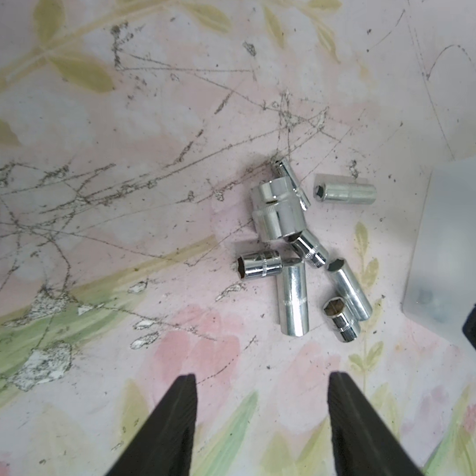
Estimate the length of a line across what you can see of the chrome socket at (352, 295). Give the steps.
True size ≈ 5.0 cm
Edges: (333, 261), (366, 319)
Size in pixels = sqrt((366 - 333)^2 + (319 - 261)^2) = 67 px
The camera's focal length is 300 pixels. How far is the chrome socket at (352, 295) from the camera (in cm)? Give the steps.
Distance from the camera = focal length * true size / size in pixels = 300 * 5.0 / 67 = 22.4 cm
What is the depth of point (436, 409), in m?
0.293
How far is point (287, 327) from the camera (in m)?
0.198
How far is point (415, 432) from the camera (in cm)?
28.1
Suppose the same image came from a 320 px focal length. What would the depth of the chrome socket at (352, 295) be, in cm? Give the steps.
Distance from the camera = focal length * true size / size in pixels = 320 * 5.0 / 67 = 23.9 cm
